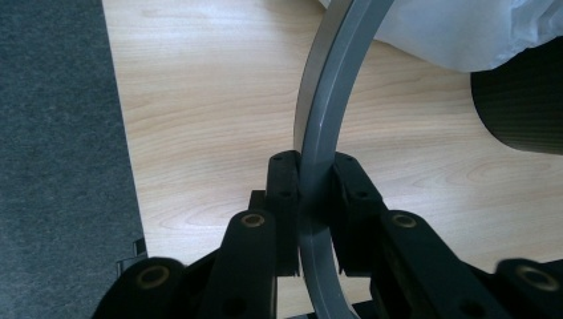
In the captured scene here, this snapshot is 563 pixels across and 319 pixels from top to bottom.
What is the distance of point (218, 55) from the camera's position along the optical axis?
0.31 m

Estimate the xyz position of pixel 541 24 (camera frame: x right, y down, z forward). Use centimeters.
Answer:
(21.3, -11.2, 23.7)

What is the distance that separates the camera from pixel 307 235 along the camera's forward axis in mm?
95

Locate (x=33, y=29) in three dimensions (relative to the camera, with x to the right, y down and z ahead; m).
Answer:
(-0.718, -0.377, 0.827)

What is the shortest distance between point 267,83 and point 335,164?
24.8 cm

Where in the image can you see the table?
(199,100)

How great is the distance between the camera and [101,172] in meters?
0.89

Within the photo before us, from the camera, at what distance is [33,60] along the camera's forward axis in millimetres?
834

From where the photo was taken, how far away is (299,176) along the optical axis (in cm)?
9.3

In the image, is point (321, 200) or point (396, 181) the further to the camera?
point (396, 181)

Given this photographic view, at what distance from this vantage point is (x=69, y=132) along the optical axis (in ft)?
2.84

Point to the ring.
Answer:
(319, 158)

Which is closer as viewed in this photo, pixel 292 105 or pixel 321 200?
pixel 321 200

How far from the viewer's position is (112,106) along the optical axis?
2.873 ft

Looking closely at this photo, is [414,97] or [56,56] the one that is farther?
[56,56]

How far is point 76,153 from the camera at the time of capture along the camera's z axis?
0.87 m

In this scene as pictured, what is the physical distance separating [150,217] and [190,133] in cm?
10.3

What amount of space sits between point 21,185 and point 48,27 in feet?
1.56

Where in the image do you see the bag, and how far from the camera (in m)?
[465,33], 0.231 m

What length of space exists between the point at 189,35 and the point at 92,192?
2.618ft
